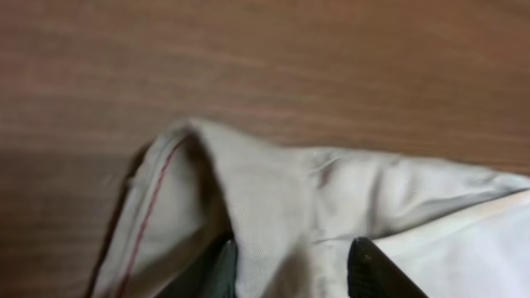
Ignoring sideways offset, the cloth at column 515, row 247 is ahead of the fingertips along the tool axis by 8cm.
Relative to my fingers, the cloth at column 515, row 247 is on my right.
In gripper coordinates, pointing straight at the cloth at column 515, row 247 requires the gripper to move down.
